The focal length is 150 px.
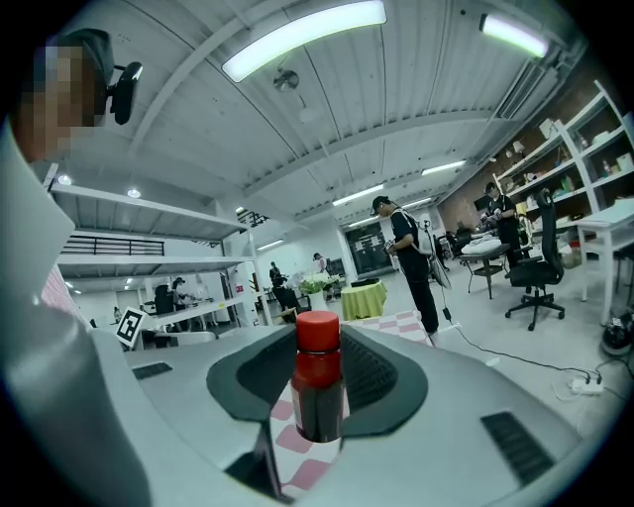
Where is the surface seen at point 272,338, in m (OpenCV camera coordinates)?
(-0.027, 0.051, 0.079)

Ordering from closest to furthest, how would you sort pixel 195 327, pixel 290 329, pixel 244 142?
pixel 290 329 < pixel 244 142 < pixel 195 327

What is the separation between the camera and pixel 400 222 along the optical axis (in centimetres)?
141.6

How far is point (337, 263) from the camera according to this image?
4503mm

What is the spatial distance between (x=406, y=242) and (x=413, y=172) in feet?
11.039

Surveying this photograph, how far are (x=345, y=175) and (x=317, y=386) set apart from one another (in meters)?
3.564

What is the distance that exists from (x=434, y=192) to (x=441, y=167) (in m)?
1.425

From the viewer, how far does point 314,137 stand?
1899 millimetres

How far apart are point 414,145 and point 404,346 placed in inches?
143.32

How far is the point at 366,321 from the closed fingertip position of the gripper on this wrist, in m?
0.790

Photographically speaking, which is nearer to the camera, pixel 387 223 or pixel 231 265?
pixel 231 265

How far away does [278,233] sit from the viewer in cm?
488.0

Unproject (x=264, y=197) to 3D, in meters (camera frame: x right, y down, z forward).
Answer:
(-1.248, -1.233, 3.189)

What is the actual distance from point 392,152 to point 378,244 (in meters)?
2.829

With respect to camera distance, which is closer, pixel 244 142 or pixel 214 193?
pixel 244 142

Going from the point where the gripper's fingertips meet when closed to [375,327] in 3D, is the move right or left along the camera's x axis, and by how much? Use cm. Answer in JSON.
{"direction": "right", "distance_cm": 28.8}

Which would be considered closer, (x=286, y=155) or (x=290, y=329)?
(x=290, y=329)

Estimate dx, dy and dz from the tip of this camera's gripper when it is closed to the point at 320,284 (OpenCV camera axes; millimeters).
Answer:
(16, 110, 611)

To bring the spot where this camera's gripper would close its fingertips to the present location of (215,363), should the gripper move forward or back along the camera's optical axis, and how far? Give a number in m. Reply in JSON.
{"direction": "back", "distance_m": 0.060}

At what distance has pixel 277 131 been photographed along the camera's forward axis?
1.638 meters

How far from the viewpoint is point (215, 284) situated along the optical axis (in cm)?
371.6

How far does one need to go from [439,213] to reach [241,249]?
17.908 feet

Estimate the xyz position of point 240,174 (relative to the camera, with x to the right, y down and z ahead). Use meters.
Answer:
(-1.351, -1.322, 2.234)

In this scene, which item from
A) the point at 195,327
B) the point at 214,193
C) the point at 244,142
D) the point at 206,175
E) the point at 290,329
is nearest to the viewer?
the point at 290,329

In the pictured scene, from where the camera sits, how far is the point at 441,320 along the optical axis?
167.6cm

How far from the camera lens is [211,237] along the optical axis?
1780 mm

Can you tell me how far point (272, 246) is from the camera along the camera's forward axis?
16.885 ft
